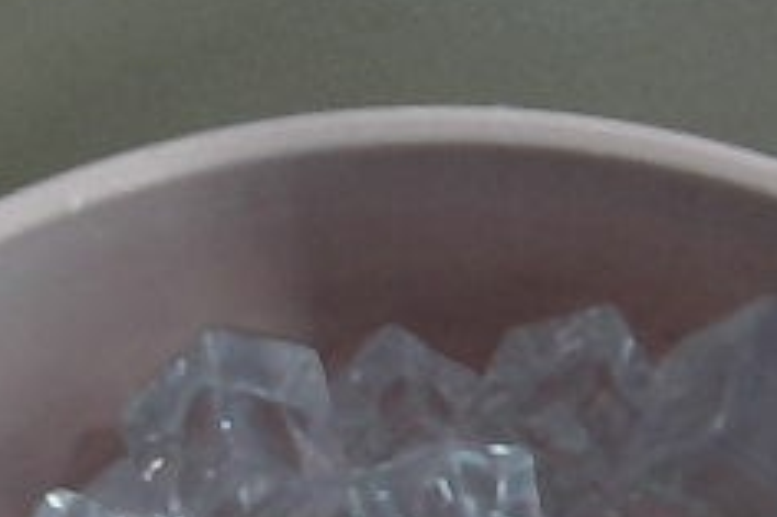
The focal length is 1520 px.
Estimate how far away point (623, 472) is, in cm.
18.4
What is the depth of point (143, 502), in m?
0.190
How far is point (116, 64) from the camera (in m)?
0.236
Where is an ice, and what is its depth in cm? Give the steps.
Pixel: (235, 423)
Endpoints: (171, 500), (326, 388)
Size in pixels = sqrt((326 - 171)^2 + (500 - 388)^2) = 191 px
True size: about 2.4 cm
Depth = focal length * true size / size in pixels = 1520 * 2.4 / 191 = 19.1 cm
